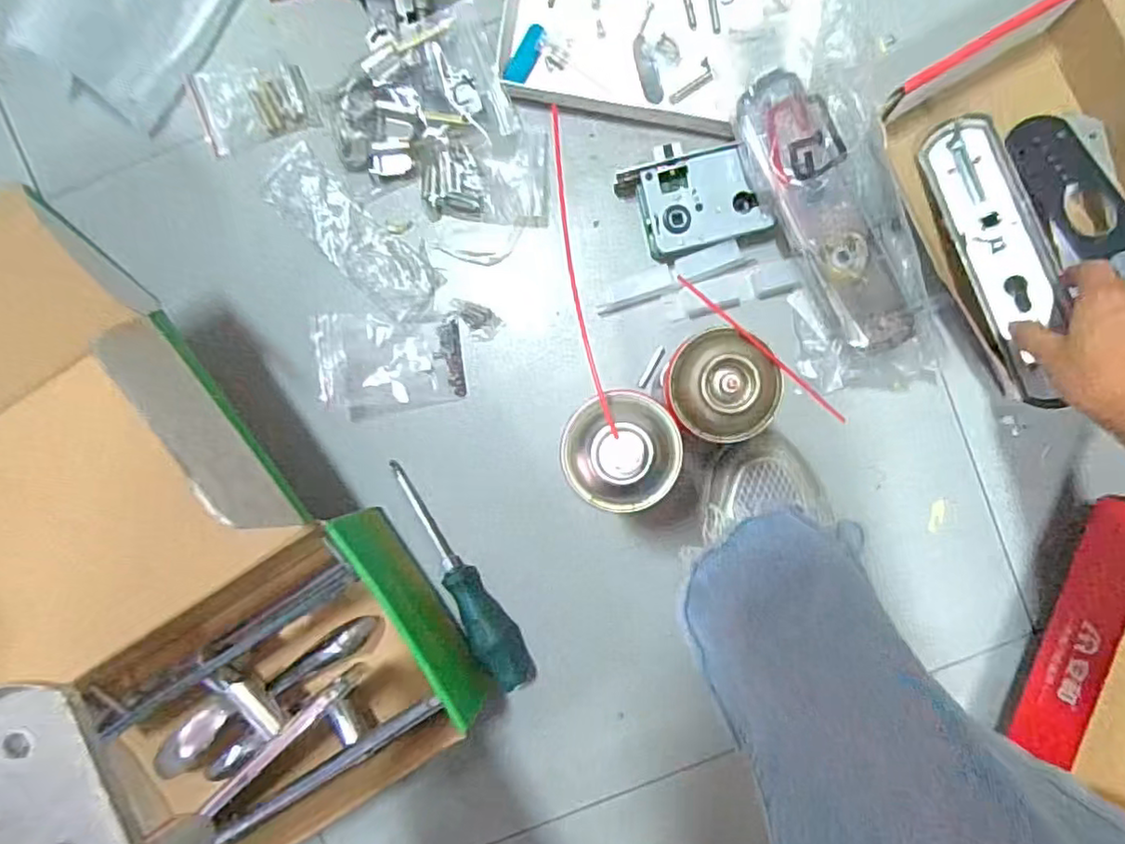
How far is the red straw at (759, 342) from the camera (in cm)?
34.2
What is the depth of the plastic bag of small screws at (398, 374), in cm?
47.5
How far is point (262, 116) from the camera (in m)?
0.472
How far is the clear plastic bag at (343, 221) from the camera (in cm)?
48.1
